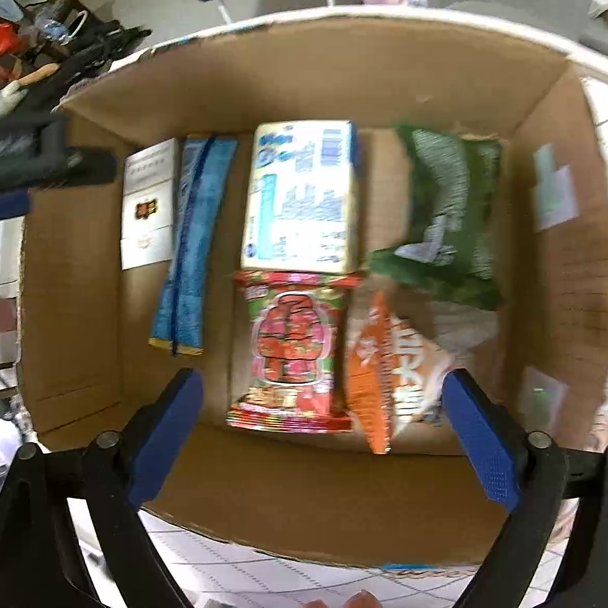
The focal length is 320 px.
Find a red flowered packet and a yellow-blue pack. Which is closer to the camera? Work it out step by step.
Red flowered packet: pixel (293, 352), depth ≈ 20.8 cm
Yellow-blue pack: pixel (301, 195), depth ≈ 18.8 cm
Depths: 18.8 < 20.8
Closer: yellow-blue pack
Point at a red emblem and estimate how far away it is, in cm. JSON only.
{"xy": [148, 206], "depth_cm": 24.2}
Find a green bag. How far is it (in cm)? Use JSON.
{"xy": [450, 221], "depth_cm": 16.3}
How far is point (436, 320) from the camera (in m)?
0.214
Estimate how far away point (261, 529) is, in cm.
13.3
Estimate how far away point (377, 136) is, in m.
0.221
